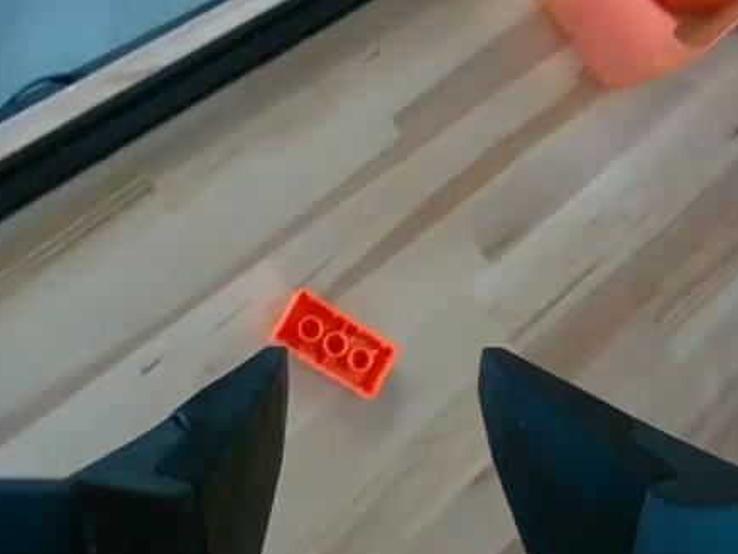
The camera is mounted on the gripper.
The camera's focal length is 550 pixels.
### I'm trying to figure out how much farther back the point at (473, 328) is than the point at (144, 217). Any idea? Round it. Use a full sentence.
The camera's distance to the point at (473, 328) is greater than its distance to the point at (144, 217) by 0.05 meters.

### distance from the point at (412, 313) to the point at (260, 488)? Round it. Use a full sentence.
The distance from the point at (412, 313) to the point at (260, 488) is 0.26 meters.

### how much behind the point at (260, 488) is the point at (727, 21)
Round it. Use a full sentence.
Along the optical axis, the point at (727, 21) is offset behind the point at (260, 488) by 0.30 meters.

